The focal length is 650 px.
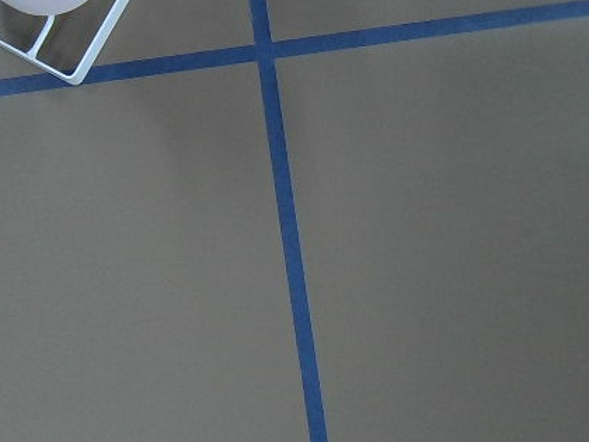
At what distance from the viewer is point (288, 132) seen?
383 mm

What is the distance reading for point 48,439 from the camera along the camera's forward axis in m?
0.362

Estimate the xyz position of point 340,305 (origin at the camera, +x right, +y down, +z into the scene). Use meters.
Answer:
(0.026, 0.049, 0.378)

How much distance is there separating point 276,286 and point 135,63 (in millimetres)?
154

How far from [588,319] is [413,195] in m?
0.124

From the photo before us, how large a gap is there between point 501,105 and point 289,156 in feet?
0.417

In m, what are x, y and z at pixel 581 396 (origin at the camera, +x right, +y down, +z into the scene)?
(0.166, 0.102, 0.384)

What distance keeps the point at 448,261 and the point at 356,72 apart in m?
0.122

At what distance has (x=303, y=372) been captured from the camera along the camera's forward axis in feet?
1.228

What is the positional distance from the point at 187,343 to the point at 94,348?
53mm

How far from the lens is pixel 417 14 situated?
1.289 feet

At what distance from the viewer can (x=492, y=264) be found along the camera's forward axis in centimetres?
38.6

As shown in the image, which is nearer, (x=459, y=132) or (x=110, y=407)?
(x=110, y=407)

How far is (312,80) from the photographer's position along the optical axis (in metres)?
0.386

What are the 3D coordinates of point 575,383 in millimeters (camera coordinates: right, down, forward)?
(162, 94, 384)

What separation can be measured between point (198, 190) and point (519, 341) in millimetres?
206

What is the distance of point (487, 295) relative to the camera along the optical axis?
1.261 feet

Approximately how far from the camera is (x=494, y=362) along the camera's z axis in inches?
15.04

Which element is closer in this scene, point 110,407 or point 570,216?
point 110,407

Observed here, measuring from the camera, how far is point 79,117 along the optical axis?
0.376m
